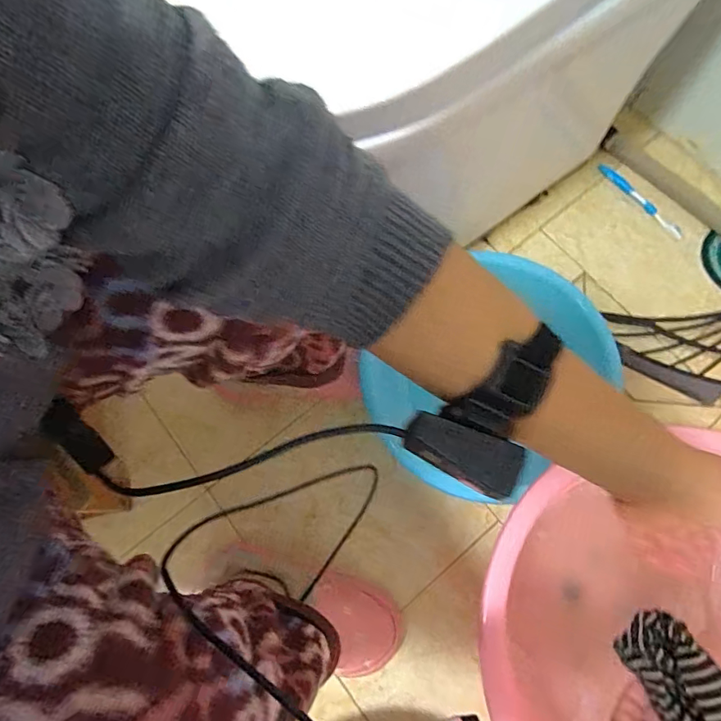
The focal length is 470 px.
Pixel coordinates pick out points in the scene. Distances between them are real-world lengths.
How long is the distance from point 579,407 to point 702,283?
0.696 m

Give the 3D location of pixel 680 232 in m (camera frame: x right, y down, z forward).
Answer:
(0.553, -0.222, 0.818)

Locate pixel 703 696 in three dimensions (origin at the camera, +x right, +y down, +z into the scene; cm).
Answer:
(25.1, 24.5, 34.6)

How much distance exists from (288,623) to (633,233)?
2.699 feet

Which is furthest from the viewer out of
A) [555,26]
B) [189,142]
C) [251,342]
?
[555,26]

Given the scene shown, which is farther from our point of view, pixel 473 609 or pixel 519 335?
pixel 473 609

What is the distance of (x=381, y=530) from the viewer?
703mm

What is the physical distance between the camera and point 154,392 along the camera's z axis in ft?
2.404

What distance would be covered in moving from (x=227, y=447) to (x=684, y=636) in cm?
60.1

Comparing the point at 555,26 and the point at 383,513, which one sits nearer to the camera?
the point at 555,26

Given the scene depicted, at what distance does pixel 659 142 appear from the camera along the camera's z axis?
2.956 feet

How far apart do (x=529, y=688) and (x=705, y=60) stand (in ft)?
3.348

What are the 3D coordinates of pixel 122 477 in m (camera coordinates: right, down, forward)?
(-0.358, 0.176, 0.713)

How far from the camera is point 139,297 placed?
29.8cm

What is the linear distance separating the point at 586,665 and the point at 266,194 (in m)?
0.711

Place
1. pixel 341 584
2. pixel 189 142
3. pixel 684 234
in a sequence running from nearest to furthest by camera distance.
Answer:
pixel 189 142 < pixel 341 584 < pixel 684 234

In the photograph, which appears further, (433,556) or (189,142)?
(433,556)

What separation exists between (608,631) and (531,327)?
0.570 meters

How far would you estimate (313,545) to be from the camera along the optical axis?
2.261ft

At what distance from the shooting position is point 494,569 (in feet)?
1.617

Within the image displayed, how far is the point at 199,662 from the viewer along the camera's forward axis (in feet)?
0.935

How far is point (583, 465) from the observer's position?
30.8cm

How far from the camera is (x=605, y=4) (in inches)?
17.90
